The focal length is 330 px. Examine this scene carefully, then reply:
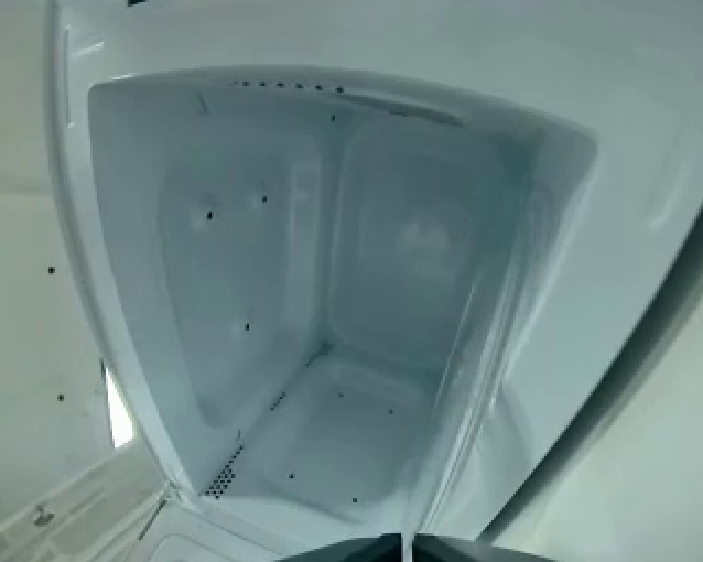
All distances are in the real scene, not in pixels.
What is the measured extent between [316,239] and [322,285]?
5.9cm

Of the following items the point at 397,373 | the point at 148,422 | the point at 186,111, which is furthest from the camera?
the point at 397,373

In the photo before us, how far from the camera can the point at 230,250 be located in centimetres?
26.7

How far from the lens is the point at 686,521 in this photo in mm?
43

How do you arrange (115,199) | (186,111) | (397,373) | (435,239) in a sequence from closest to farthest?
(115,199), (186,111), (435,239), (397,373)

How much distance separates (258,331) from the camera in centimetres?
32.9

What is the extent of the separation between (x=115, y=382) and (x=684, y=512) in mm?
275

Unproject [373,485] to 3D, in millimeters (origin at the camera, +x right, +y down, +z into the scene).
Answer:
(16, 191, 273)

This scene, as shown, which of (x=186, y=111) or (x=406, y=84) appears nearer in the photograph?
(x=406, y=84)

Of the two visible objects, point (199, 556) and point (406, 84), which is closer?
point (406, 84)

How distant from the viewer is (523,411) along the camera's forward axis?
9.5cm

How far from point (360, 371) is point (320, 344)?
6.2cm

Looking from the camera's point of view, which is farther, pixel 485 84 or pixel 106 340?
pixel 106 340

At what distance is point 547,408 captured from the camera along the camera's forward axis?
91 mm

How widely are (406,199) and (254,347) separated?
21.1cm

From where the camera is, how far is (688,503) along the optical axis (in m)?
0.046

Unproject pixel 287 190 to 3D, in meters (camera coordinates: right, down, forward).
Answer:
(-0.058, -0.083, 0.318)

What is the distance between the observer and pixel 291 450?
29.8 centimetres

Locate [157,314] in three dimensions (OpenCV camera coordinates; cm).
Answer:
(-11.0, 1.4, 18.2)

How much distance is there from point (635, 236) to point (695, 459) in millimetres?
62

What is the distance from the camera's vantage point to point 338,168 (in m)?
0.352

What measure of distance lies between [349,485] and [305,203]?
0.276m

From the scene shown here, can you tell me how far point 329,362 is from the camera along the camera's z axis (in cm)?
42.0
